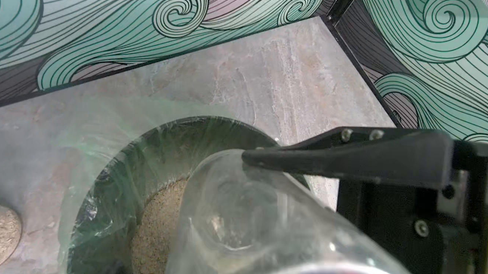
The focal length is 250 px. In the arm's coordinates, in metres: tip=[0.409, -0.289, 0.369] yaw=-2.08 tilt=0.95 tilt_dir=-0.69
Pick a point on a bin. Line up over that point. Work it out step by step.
Bin: at (128, 163)
Spot straight below the gripper: (196, 257)
Error right in the picture ≈ -0.077 m
Error up in the picture ≈ 0.070 m
Picture right, in the arm's axes = (cos(yaw), sin(yaw)) = (cos(-2.08), sin(-2.08)) = (-0.487, -0.873)
Picture up, in the arm's axes = (-sin(yaw), cos(yaw)) = (0.873, -0.487)
Move = error right · picture right + error up · picture up = -0.077 · (-0.487, -0.873) + 0.070 · (0.873, -0.487) = (0.099, 0.033) m
New position = tip + move = (0.409, -0.289) + (0.099, 0.033) = (0.508, -0.256) m
Length of the move = √(0.099² + 0.033²) = 0.104 m
Lined up before the move (within 0.02 m)? 0.104 ≥ 0.02, so no
